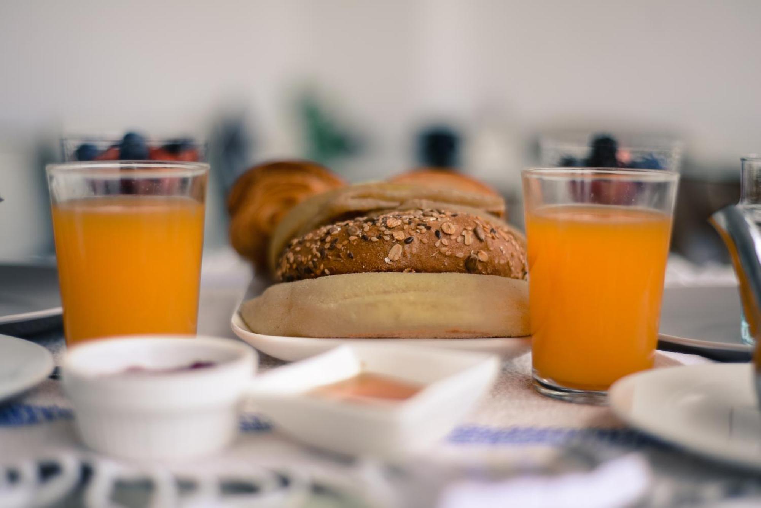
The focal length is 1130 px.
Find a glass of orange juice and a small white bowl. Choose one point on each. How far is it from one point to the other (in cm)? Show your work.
Glass of orange juice: pixel (595, 273), depth ≈ 56.8 cm
Small white bowl: pixel (365, 419), depth ≈ 46.4 cm
Gap in the image plane ≈ 12.9 cm
Depth gap = 56.8 - 46.4 = 10.4 cm
Distance = sqrt(gap in the image plane^2 + depth gap^2) = sqrt(12.9^2 + 10.4^2) = 16.6 cm
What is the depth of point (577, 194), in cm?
57.2
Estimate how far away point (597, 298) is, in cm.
56.9
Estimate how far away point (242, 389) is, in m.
0.49
